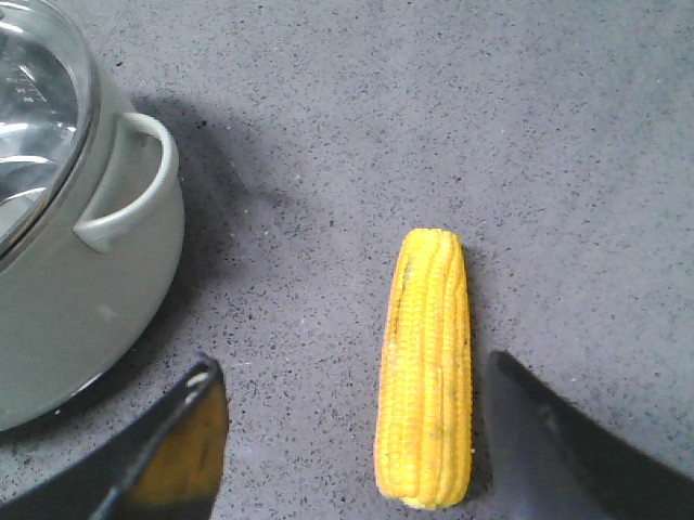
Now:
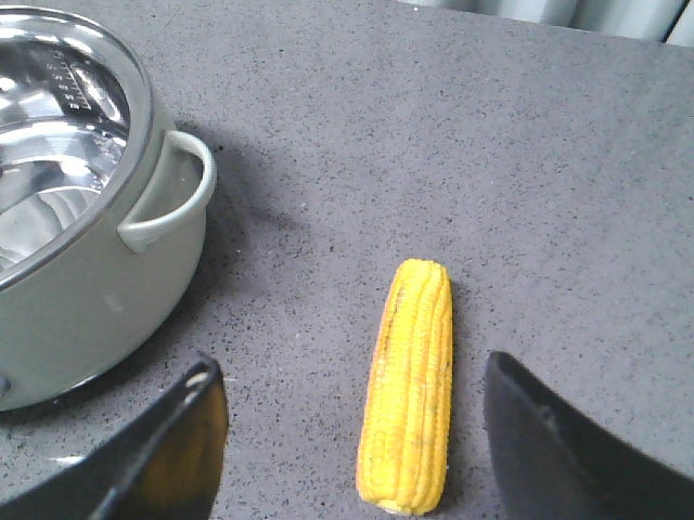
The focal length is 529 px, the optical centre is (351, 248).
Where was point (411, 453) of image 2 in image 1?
[431, 446]
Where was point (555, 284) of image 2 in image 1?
[580, 239]
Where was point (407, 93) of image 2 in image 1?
[401, 40]
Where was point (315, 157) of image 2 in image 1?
[306, 123]
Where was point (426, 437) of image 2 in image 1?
[446, 426]
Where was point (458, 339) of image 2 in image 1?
[476, 310]
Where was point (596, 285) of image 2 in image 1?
[626, 236]
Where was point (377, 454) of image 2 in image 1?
[394, 449]
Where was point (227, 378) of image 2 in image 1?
[231, 373]
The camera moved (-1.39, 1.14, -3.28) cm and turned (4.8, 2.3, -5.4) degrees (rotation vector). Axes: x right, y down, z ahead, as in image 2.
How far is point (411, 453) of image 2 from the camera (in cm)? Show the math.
Same point in image 1: (431, 446)
Lens distortion: small
With the camera's turn undone = (431, 446) rotated by (-4.8, -2.3, 5.4) degrees = (390, 503)
Disparity in y = 503 - 453 = 50 px
Pixels from centre = 503 - 248 = 255 px
Depth = (focal length * move down - pixels from centre * move ahead) / disparity = (529 * 1.14 - 255 * (-3.28)) / 50 = (603.06 - (-836.4)) / 50 = 1439.46 / 50 = 28.8 cm
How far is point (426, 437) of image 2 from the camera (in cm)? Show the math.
Same point in image 1: (446, 426)
Lens distortion: small
With the camera's turn undone = (446, 426) rotated by (-4.8, -2.3, 5.4) degrees = (407, 483)
Disparity in y = 483 - 437 = 46 px
Pixels from centre = 483 - 248 = 235 px
Depth = (focal length * move down - pixels from centre * move ahead) / disparity = (529 * 1.14 - 235 * (-3.28)) / 46 = (603.06 - (-770.8)) / 46 = 1373.86 / 46 = 29.9 cm
